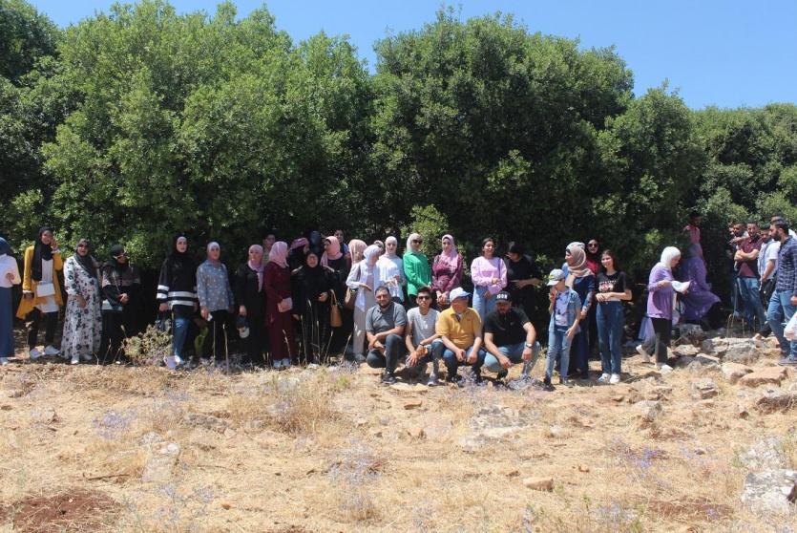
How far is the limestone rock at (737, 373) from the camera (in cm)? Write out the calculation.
Opposite edges: (721, 365), (752, 371)
Real span ≈ 37.9 cm
Span in pixels = sqrt((752 - 721)^2 + (371 - 365)^2) = 32 px
Focal length ≈ 710 px
Depth = focal length * real span / span in pixels = 710 * 37.9 / 32 = 840.9 cm
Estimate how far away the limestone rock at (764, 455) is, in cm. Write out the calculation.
Opposite edges: (740, 459), (788, 459)
Real span ≈ 37.9 cm
Span in pixels = 788 - 740 = 48 px
Depth = focal length * real span / span in pixels = 710 * 37.9 / 48 = 560.6 cm
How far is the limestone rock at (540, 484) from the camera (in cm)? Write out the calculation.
Opposite edges: (523, 483), (554, 484)
Real span ≈ 22.8 cm
Span in pixels = sqrt((554 - 523)^2 + (484 - 483)^2) = 31 px
Depth = focal length * real span / span in pixels = 710 * 22.8 / 31 = 522.2 cm
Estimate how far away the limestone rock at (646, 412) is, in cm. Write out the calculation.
Opposite edges: (633, 409), (663, 409)
Real span ≈ 29.6 cm
Span in pixels = 663 - 633 = 30 px
Depth = focal length * real span / span in pixels = 710 * 29.6 / 30 = 700.5 cm
